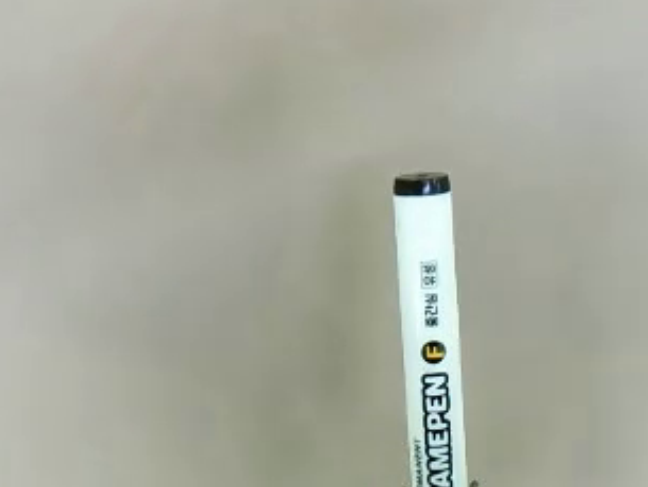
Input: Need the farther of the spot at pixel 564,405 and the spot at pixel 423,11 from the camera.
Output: spot at pixel 564,405
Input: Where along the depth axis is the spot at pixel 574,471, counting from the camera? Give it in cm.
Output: 19.8
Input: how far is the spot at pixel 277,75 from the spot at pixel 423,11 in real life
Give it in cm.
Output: 3.6
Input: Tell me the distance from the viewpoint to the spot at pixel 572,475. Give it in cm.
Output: 19.8
